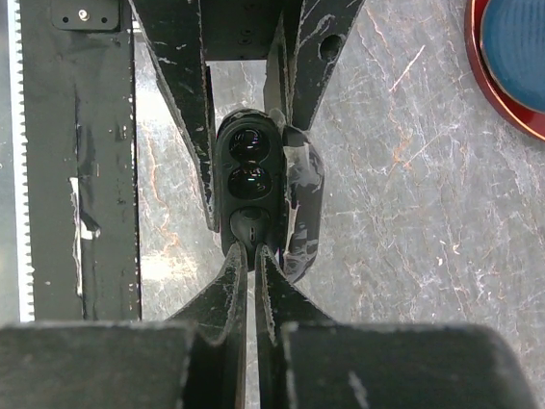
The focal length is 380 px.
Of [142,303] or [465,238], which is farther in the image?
[465,238]

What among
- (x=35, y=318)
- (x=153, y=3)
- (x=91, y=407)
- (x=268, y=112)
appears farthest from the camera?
(x=35, y=318)

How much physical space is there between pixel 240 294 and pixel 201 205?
33.2cm

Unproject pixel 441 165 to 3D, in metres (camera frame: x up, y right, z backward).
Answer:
(0.047, 0.199, -0.451)

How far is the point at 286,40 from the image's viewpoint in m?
0.131

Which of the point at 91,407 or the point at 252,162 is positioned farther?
the point at 252,162

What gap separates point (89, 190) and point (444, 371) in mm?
428

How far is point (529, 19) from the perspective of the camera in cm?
44.1

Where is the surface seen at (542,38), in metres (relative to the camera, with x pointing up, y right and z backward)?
(0.193, 0.312, -0.443)

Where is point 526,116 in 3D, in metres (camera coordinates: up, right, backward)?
(0.102, 0.295, -0.445)

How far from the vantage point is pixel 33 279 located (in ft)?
1.304

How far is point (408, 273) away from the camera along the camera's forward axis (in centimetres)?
45.1

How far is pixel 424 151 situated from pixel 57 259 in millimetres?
433

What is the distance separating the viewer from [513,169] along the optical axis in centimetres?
46.2

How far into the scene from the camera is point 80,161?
1.311ft

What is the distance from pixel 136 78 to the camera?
1.333ft

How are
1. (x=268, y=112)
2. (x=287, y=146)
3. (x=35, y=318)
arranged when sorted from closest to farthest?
(x=287, y=146) → (x=268, y=112) → (x=35, y=318)

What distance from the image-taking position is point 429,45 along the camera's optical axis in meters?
0.445

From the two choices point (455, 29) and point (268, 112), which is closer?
point (268, 112)

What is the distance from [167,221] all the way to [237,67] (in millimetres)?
190

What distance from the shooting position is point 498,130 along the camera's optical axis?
458 millimetres

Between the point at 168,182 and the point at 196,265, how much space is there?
0.098m

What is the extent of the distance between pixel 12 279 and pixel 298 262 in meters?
0.395
